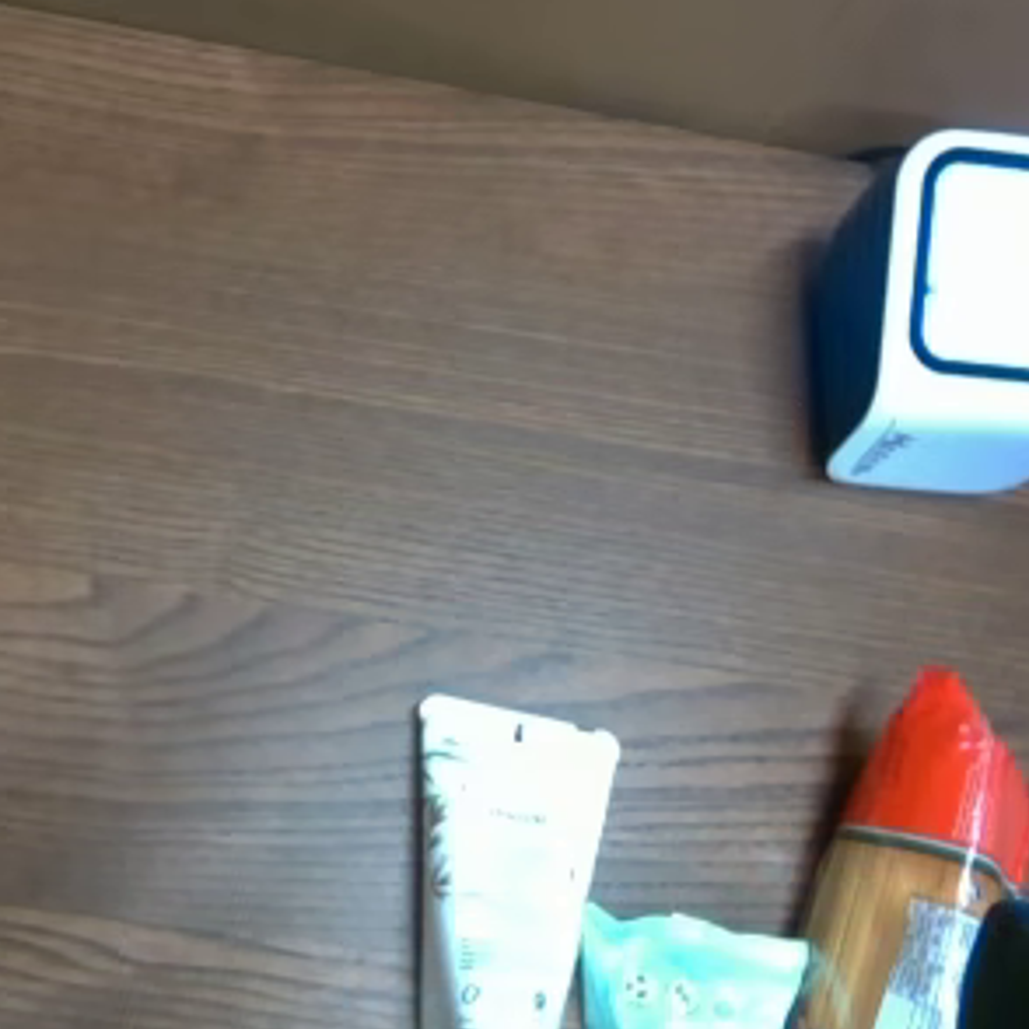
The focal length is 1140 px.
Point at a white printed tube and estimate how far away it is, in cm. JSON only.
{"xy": [519, 771], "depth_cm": 41.8}
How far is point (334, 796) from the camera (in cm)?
42.1
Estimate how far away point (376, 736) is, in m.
0.429
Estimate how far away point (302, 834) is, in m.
0.416
